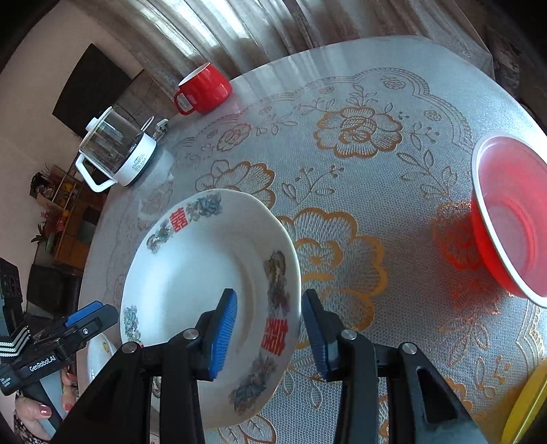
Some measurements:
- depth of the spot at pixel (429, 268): 10.7 cm.
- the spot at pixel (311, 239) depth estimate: 15.6 cm.
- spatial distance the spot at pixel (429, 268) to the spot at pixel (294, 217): 11.2 cm.
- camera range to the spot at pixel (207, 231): 18.3 cm.
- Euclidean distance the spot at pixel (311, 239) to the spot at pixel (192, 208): 11.2 cm.
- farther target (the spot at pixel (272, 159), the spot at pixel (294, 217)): The spot at pixel (272, 159).
